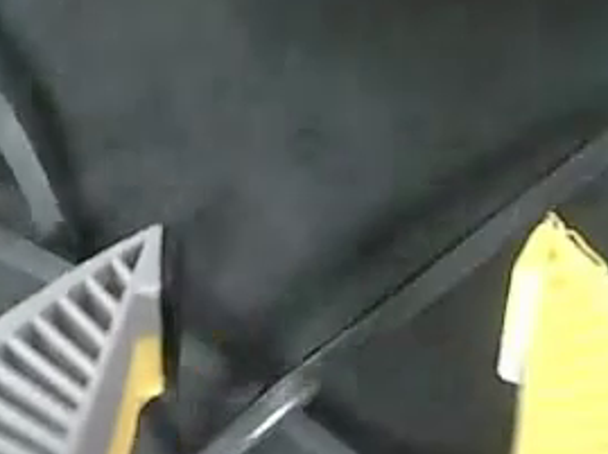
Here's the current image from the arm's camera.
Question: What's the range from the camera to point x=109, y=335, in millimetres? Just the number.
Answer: 108

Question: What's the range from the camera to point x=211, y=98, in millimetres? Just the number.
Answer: 162

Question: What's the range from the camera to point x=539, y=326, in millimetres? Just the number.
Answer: 114

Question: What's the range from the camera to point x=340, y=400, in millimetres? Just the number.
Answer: 183

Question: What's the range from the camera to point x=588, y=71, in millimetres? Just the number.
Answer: 160

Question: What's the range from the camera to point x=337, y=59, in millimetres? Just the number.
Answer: 159

